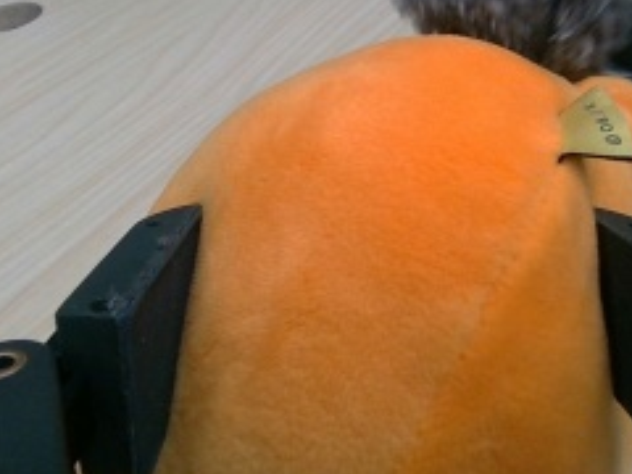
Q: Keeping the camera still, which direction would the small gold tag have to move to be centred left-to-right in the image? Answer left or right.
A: left
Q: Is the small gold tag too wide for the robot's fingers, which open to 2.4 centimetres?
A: nope
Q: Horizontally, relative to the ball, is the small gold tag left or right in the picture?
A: right
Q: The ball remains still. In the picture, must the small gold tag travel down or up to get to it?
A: down
